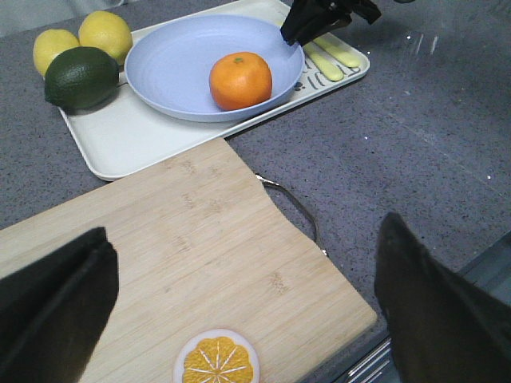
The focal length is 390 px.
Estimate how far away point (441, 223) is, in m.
0.37
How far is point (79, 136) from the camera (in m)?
0.44
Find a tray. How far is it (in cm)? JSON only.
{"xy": [121, 137], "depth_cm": 44.4}
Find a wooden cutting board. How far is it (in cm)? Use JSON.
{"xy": [213, 258], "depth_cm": 32.7}
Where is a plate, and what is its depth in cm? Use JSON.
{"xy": [169, 64], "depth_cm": 54.4}
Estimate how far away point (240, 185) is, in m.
0.38
